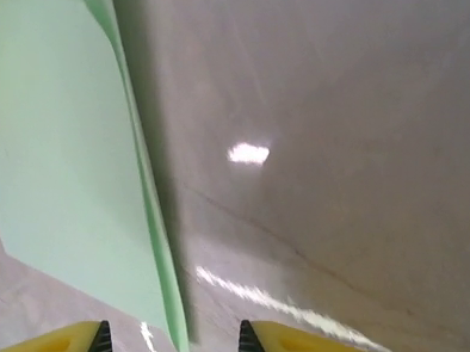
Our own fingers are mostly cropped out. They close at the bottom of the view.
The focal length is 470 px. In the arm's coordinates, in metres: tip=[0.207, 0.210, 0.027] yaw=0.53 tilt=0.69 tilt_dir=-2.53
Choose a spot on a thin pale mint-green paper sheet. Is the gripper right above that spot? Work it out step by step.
Thin pale mint-green paper sheet: at (33, 67)
Going straight down, the gripper lands at: (229, 288)
Gap right in the picture ≈ -0.060 m
Gap up in the picture ≈ 0.041 m
Picture right, in the arm's axes = (cos(yaw), sin(yaw)) = (cos(0.53), sin(0.53)) = (0.863, 0.506)
Picture up, in the arm's axes = (-sin(yaw), cos(yaw)) = (-0.506, 0.863)
Move = gap right × picture right + gap up × picture up = -0.060 × (0.863, 0.506) + 0.041 × (-0.506, 0.863) = (-0.073, 0.005) m
Target = tip + move = (0.207, 0.210) + (-0.073, 0.005) = (0.134, 0.215) m
Distance to move = √((-0.073)² + 0.005²) = 0.073 m
Lined up (within 0.02 m)? 0.073 ≥ 0.02, so no
